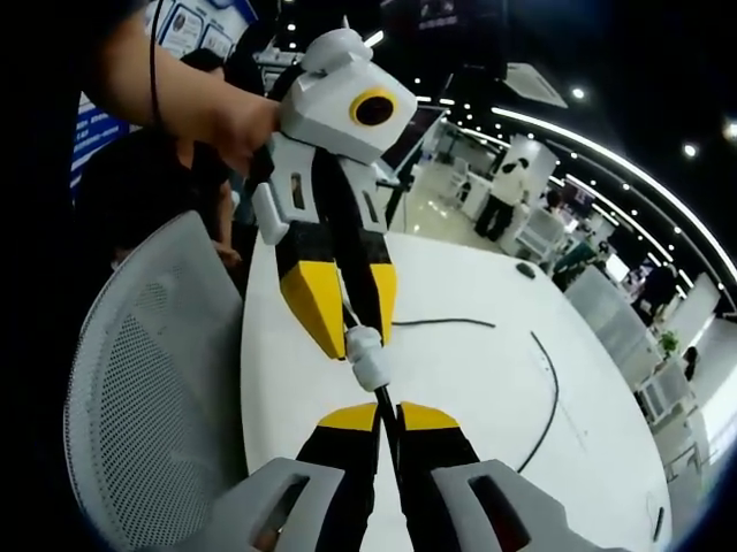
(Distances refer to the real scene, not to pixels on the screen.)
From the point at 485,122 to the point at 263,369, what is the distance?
22.116 ft

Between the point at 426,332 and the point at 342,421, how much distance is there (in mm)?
361

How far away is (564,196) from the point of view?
264.9 centimetres

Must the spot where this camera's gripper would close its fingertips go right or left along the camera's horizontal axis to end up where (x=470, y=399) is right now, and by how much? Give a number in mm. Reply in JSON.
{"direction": "right", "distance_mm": 141}

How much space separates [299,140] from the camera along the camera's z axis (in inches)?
4.55

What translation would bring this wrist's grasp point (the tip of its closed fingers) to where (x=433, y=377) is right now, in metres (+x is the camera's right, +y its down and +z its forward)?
(0.080, 0.080, 0.228)

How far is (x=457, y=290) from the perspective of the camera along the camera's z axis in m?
0.579

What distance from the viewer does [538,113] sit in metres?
3.112

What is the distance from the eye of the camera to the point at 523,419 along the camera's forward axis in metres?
0.331

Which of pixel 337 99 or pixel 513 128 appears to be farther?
pixel 513 128

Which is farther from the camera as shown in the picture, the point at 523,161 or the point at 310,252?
the point at 523,161

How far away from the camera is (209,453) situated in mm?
165

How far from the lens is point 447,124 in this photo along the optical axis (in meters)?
4.936

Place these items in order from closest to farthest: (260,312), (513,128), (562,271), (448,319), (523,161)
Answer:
(260,312) < (448,319) < (562,271) < (523,161) < (513,128)

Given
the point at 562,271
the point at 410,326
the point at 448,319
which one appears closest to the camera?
the point at 410,326

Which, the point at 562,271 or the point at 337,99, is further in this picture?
the point at 562,271

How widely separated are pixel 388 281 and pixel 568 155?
6.573 metres

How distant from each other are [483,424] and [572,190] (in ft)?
12.732

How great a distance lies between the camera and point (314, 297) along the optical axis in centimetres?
10.4

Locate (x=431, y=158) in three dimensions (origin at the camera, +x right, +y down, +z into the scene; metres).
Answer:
(1.232, -3.049, 5.136)

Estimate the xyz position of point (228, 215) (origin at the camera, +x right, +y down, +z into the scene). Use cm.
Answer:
(-52.0, -24.5, 70.2)

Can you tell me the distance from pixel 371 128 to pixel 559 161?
7.022m

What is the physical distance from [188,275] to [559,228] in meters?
3.209

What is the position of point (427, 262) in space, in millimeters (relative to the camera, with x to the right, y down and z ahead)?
(127, -62, 632)

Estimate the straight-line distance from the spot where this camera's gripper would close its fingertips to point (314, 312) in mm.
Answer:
63

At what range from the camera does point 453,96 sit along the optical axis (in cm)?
430.3

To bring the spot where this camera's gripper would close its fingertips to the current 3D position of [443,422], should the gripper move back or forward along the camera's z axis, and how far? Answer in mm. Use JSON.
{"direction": "back", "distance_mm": 43}
